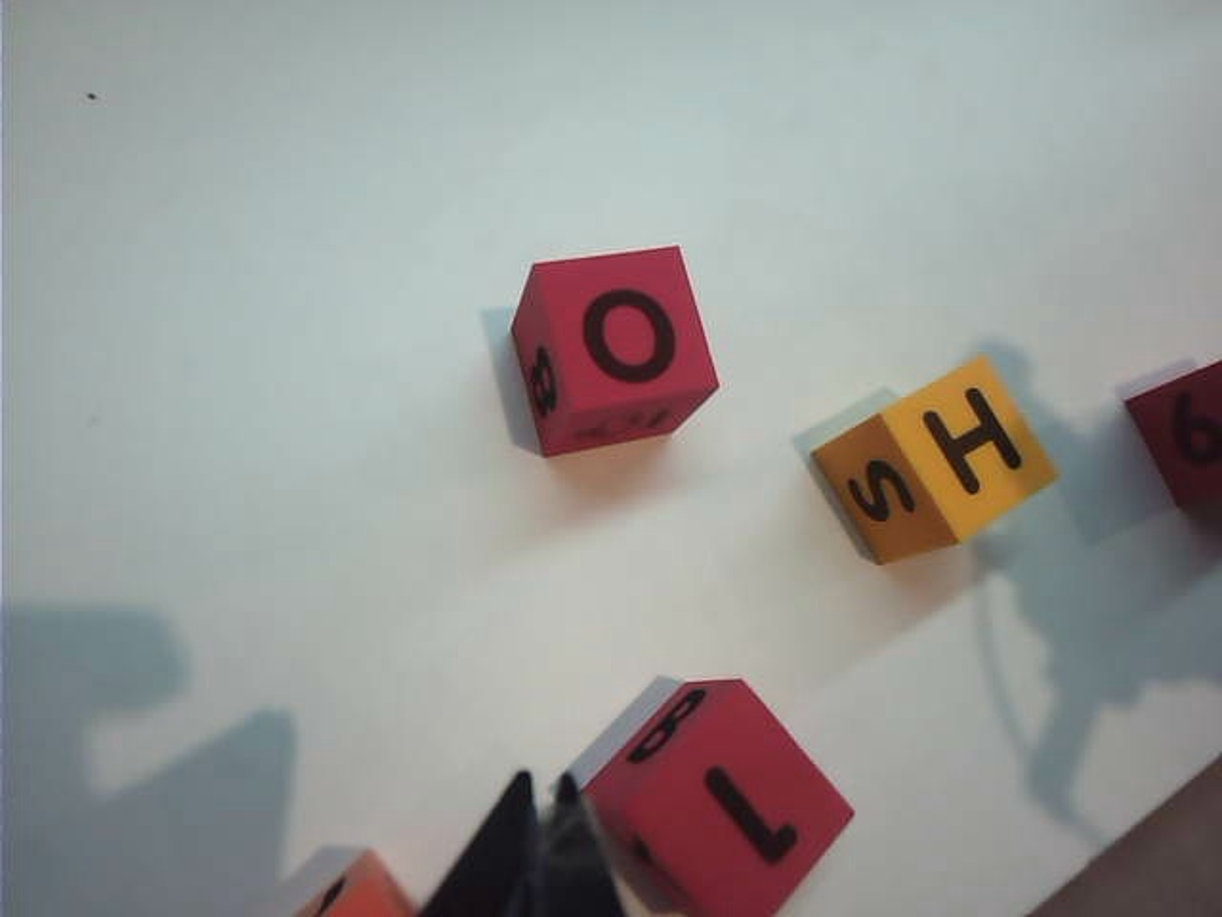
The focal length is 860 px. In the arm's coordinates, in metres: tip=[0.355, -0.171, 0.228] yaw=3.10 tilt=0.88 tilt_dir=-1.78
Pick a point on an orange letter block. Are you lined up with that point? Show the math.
Orange letter block: at (948, 459)
Spot straight below the gripper: (464, 789)
Gap right in the image ≈ 0.148 m
Gap up in the image ≈ 0.106 m
Image right, in the arm's axes = (cos(yaw), sin(yaw)) = (cos(3.10), sin(3.10)) = (-0.999, 0.042)
Image up, in the arm's axes = (-sin(yaw), cos(yaw)) = (-0.042, -0.999)
Move = gap right × image right + gap up × image up = 0.148 × (-0.999, 0.042) + 0.106 × (-0.042, -0.999) = (-0.152, -0.100) m
New position = tip + move = (0.355, -0.171) + (-0.152, -0.100) = (0.203, -0.271) m
Length of the move = √((-0.152)² + (-0.100)²) = 0.182 m
Lined up (within 0.02 m)? 0.182 ≥ 0.02, so no
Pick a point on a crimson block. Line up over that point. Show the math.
Crimson block: at (1177, 415)
Spot straight below the gripper: (464, 789)
Gap right in the image ≈ 0.277 m
Gap up in the image ≈ 0.152 m
Image right, in the arm's axes = (cos(yaw), sin(yaw)) = (cos(3.10), sin(3.10)) = (-0.999, 0.042)
Image up, in the arm's axes = (-sin(yaw), cos(yaw)) = (-0.042, -0.999)
Move = gap right × image right + gap up × image up = 0.277 × (-0.999, 0.042) + 0.152 × (-0.042, -0.999) = (-0.283, -0.140) m
New position = tip + move = (0.355, -0.171) + (-0.283, -0.140) = (0.072, -0.311) m
Length of the move = √((-0.283)² + (-0.140)²) = 0.316 m
Lined up before moving (within 0.02 m)? 0.316 ≥ 0.02, so no
